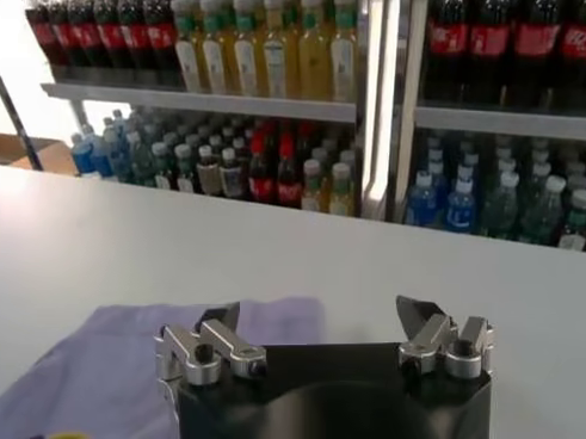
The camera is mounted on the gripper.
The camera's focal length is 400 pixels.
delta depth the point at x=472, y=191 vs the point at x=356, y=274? About 53.8 cm
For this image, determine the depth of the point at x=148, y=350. About 23.8 cm
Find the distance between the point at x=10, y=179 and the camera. About 44.2 cm
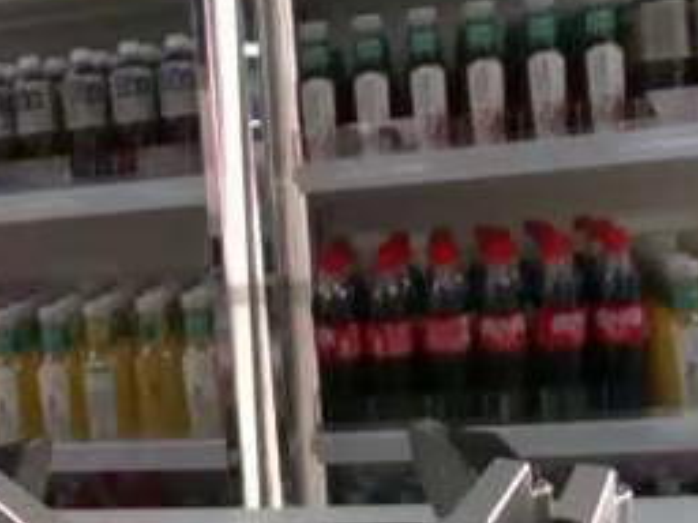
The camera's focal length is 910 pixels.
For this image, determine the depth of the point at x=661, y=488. About 135.5 cm
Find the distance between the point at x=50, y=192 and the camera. About 121.2 cm
